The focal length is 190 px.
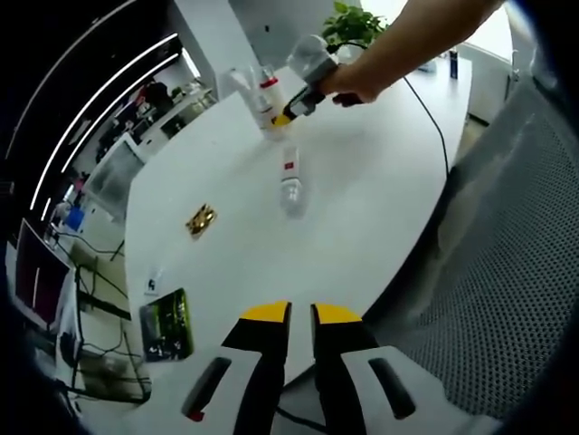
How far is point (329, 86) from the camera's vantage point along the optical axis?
0.24m

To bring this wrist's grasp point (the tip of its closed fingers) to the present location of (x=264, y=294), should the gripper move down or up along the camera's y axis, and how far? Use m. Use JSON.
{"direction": "down", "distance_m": 0.044}

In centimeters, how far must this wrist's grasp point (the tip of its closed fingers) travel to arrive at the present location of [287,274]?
10.6

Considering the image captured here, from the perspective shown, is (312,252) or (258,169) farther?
(258,169)

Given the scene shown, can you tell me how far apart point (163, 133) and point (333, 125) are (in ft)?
7.48

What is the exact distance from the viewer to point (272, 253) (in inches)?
9.90

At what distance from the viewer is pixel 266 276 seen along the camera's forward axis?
9.23 inches

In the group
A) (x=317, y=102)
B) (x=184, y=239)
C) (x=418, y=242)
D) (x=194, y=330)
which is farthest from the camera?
(x=184, y=239)

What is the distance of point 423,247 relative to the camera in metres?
0.19

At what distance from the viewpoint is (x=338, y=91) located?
24.4 centimetres

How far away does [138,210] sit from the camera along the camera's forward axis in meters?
0.50

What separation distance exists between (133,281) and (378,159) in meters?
0.57

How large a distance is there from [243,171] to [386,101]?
0.40 meters

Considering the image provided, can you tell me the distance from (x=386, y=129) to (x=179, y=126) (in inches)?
169.79

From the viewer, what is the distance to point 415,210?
21.6cm

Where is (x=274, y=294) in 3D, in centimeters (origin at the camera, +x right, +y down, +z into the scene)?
(-2.2, 9.3, 21.7)

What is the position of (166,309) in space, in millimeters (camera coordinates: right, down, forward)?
(-216, 156, 247)

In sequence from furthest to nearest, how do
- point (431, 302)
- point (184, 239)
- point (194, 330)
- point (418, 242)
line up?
point (184, 239), point (194, 330), point (418, 242), point (431, 302)

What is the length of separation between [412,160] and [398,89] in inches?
14.10

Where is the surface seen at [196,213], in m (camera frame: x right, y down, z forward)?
(-0.196, -0.008, 0.358)

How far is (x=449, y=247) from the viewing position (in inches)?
6.79

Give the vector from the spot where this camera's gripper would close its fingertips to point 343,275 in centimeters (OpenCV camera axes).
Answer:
(6.0, 1.5, 8.1)

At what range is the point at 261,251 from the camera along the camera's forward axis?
0.848ft

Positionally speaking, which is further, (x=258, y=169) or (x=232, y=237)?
(x=258, y=169)

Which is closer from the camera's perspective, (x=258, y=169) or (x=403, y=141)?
(x=403, y=141)

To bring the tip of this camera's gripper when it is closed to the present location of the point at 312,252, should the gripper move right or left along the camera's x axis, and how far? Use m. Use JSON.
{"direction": "right", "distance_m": 0.027}

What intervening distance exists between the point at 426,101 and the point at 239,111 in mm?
651
